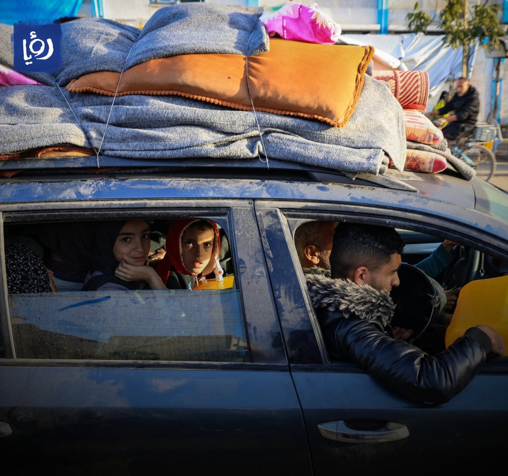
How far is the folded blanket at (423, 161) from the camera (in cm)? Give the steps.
Edge pixels: (405, 159), (447, 166)
True span ~ 17.6 cm
Span in pixels = sqrt((447 - 405)**2 + (166 - 159)**2) = 43 px
Focal length ~ 480 px
Depth = focal length * true span / span in pixels = 480 * 17.6 / 43 = 196.5 cm
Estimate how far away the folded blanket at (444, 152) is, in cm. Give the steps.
Edge pixels: (407, 141), (474, 176)
True span ~ 33.0 cm
Span in pixels = sqrt((474 - 407)**2 + (176 - 141)**2) = 76 px
Depth = focal length * true span / span in pixels = 480 * 33.0 / 76 = 208.4 cm
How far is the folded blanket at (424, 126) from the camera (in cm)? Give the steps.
Edge pixels: (405, 134), (443, 134)
True span ~ 16.3 cm
Span in pixels = 443 - 405 = 38 px
Depth = focal length * true span / span in pixels = 480 * 16.3 / 38 = 205.9 cm
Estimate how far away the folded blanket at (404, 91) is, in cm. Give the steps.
Edge pixels: (373, 77), (429, 77)
True span ~ 26.1 cm
Span in pixels = 429 - 373 = 56 px
Depth = focal length * true span / span in pixels = 480 * 26.1 / 56 = 223.7 cm
